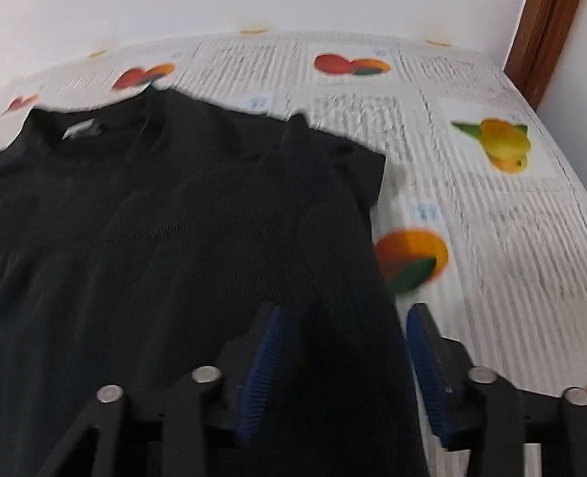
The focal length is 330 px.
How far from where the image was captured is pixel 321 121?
27.2 centimetres

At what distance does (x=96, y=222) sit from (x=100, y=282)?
5.2cm

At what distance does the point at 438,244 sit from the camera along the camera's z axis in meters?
0.20

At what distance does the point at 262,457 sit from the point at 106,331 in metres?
0.10

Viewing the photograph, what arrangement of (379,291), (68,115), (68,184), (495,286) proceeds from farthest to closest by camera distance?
1. (68,115)
2. (68,184)
3. (495,286)
4. (379,291)

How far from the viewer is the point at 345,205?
0.18 meters

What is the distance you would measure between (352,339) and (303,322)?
0.02m

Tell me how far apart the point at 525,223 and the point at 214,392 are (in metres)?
0.23

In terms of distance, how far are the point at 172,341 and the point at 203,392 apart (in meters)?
0.08

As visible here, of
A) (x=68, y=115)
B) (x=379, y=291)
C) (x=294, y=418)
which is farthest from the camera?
(x=68, y=115)

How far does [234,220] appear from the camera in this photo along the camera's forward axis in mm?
189

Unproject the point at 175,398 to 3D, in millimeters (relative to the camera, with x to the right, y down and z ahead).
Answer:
(-31, 40, 73)

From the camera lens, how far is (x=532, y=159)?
23.9 cm

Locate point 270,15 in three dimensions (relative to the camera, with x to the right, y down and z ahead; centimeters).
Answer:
(-4.1, -29.5, 37.7)

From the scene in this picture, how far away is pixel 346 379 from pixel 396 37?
43.2 centimetres

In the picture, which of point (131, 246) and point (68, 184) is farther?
point (68, 184)

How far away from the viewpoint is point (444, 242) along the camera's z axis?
0.20 metres

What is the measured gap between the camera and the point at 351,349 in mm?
144

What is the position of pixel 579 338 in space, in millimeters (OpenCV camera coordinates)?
(180, 69, 151)

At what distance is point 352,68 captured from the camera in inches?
12.80

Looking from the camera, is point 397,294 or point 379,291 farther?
point 397,294

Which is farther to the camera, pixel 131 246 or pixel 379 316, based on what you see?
pixel 131 246

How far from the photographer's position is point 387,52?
1.155 feet
